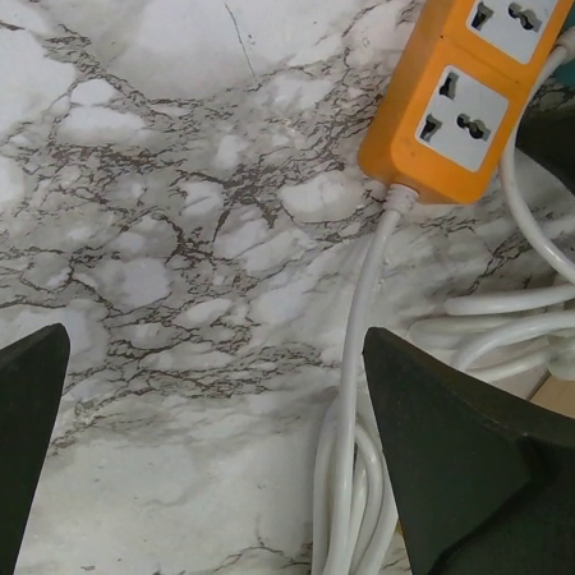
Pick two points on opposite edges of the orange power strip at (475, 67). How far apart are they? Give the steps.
Real span ≈ 5.5 cm
Opposite edges: (410, 37), (528, 92)
Span in the image = √((528 − 410)² + (92 − 37)²) = 130 px
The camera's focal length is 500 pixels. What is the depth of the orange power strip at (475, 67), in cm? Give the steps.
Depth = focal length × real span ÷ span in the image = 500 × 5.5 ÷ 130 = 21.2 cm
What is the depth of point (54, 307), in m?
0.215
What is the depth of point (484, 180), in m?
0.213
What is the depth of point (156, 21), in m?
0.206
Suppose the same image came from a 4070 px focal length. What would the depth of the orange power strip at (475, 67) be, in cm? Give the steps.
Depth = focal length × real span ÷ span in the image = 4070 × 5.5 ÷ 130 = 172.2 cm
